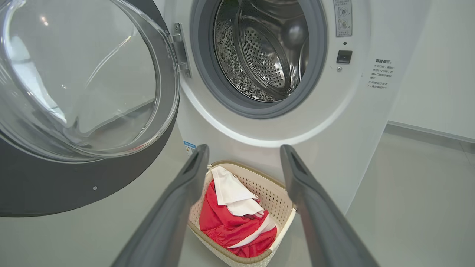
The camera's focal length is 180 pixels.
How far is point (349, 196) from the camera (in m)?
0.411
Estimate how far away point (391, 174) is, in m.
0.646
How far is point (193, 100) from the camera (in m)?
0.534
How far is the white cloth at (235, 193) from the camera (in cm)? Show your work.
Real size ≈ 7.1 cm
Edge pixels: (225, 205), (243, 185)
Apparent size = sqrt((243 - 225)^2 + (205 - 185)^2) = 27 px
Distance from the camera = focal length * real size / apparent size = 180 * 7.1 / 27 = 47.3 cm
